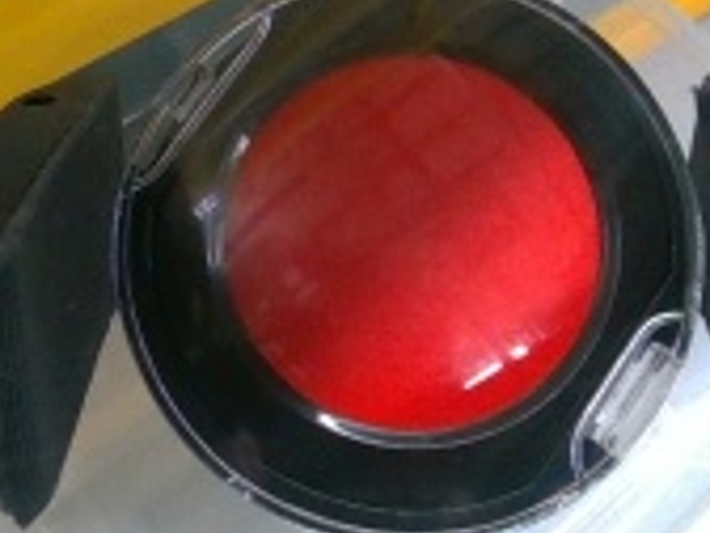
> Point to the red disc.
(412, 243)
